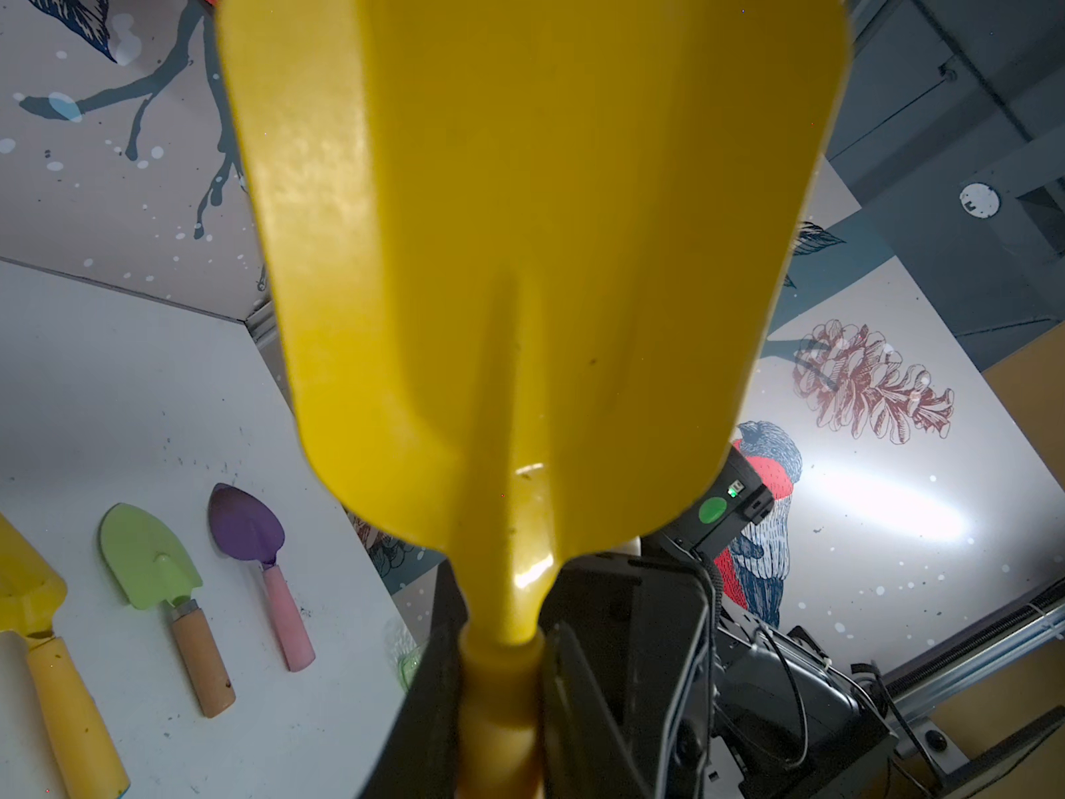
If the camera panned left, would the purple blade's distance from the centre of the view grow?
No.

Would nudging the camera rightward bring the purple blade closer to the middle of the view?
No.

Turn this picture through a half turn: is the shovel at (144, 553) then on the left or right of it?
Right.

